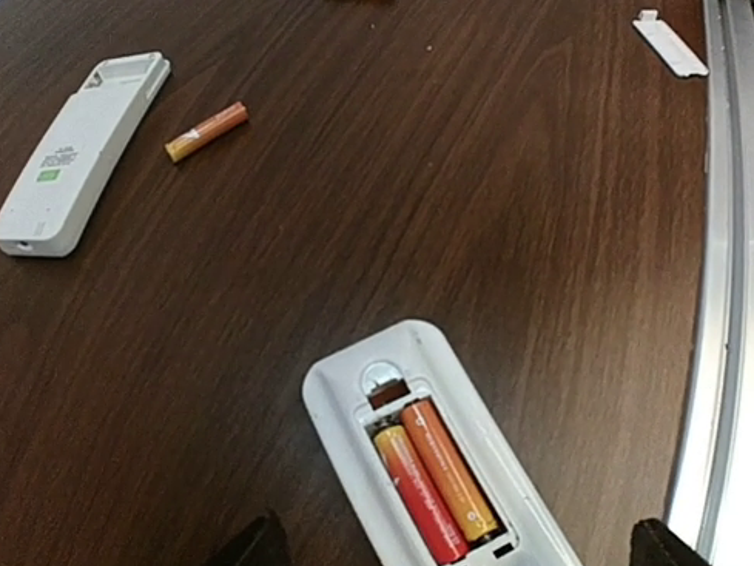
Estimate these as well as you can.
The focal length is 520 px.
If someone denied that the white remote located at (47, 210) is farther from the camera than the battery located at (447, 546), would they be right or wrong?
wrong
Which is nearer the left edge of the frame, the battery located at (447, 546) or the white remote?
the white remote
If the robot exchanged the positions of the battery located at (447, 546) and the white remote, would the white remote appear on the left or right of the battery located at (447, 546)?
right
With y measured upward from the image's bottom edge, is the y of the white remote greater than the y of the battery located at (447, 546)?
yes
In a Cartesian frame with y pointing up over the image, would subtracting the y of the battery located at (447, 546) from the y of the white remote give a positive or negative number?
positive
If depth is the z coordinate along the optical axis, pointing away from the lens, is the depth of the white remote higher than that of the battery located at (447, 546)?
yes
